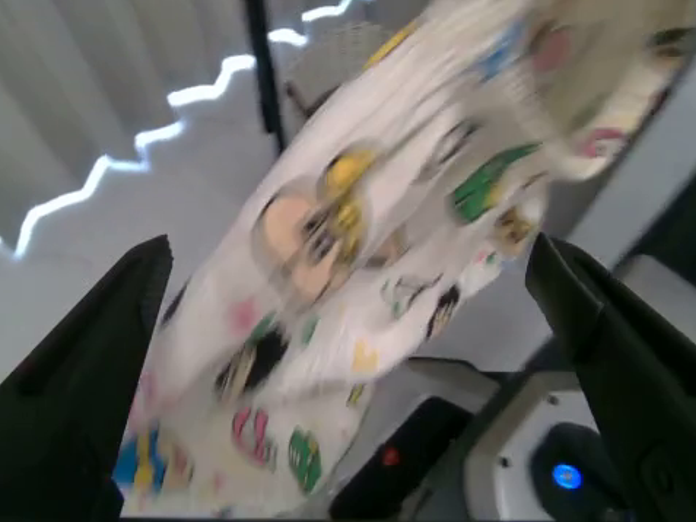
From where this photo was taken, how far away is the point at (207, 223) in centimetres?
129 cm
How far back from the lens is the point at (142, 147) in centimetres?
135 cm
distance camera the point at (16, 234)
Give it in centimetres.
120 cm
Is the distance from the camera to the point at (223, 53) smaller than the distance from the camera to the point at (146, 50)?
no
